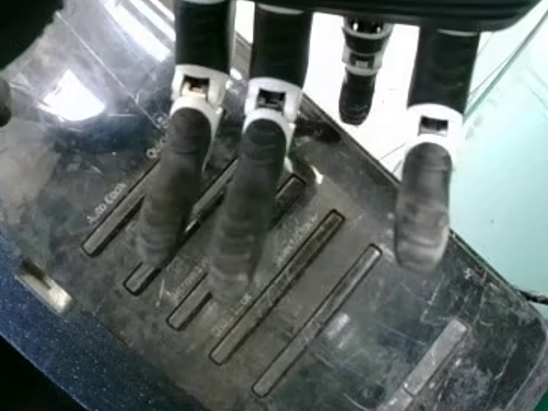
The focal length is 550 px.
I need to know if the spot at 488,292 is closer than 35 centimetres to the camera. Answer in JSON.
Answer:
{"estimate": true}
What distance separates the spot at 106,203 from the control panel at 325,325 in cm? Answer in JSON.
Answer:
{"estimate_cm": 8.0}
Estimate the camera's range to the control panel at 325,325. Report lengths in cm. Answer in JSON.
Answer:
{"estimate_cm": 17.8}
